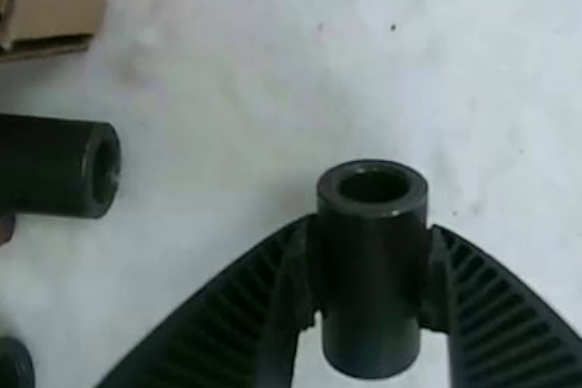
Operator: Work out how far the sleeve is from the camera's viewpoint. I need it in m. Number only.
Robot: 0.119
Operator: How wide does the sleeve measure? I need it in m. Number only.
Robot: 0.018
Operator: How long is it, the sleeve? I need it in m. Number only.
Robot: 0.039
